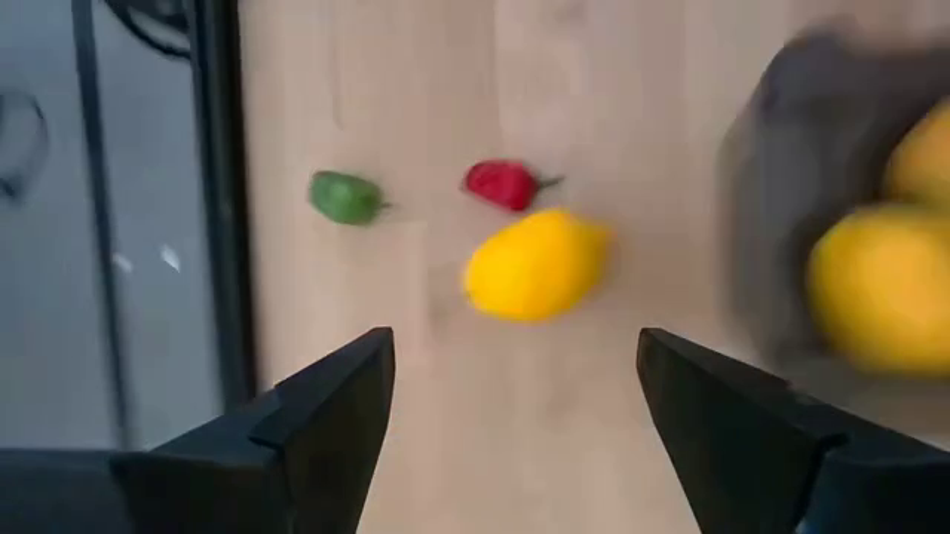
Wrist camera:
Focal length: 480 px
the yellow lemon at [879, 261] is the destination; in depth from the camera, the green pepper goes closer
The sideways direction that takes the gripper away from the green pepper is right.
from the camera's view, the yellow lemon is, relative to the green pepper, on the right.
